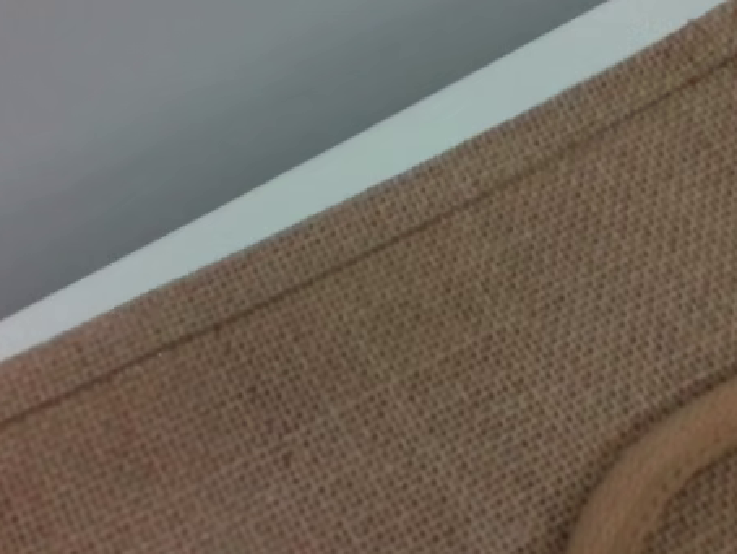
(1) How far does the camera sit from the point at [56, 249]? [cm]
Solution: Estimated at 30.4cm.
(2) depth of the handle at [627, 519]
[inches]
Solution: 8.1in, roughly.
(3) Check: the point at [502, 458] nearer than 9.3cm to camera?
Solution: No
